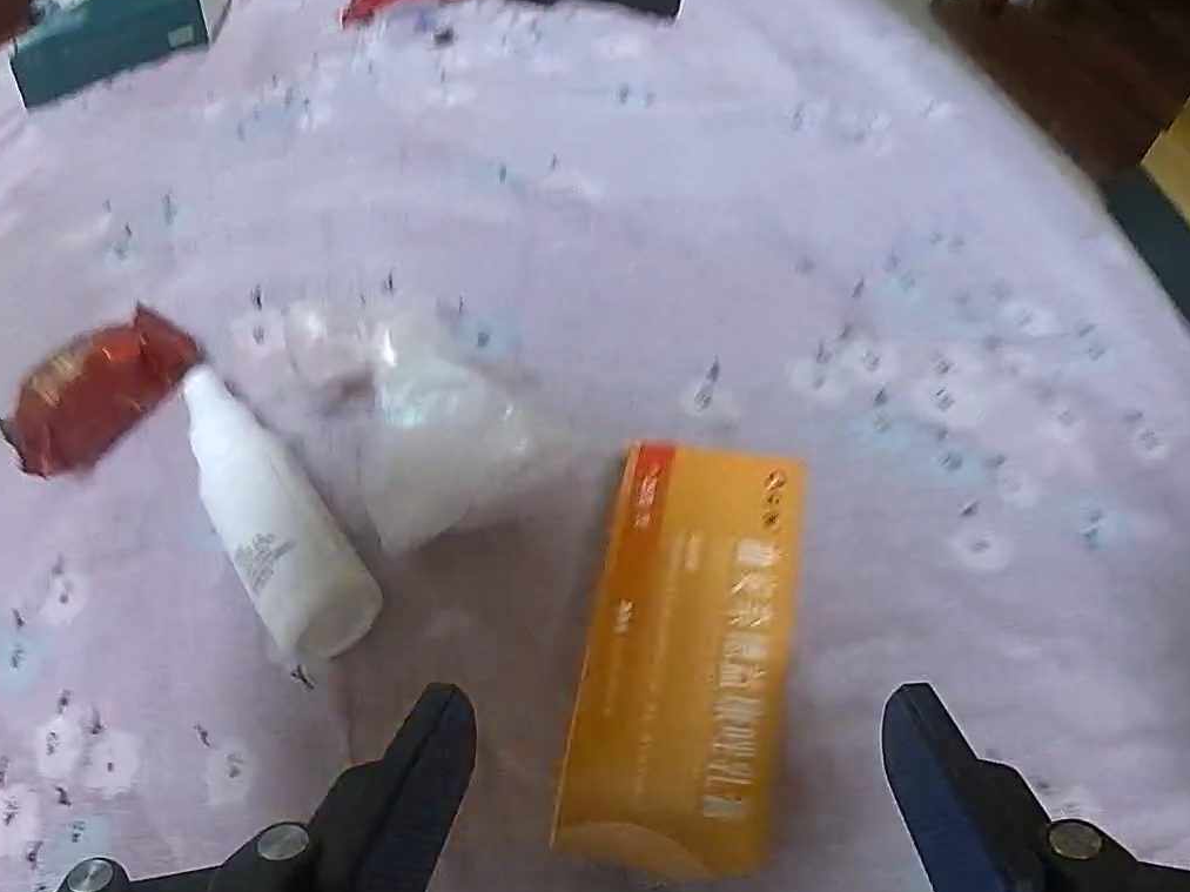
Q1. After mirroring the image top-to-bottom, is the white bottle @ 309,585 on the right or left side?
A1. Left

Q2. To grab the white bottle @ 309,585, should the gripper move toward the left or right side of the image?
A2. Left

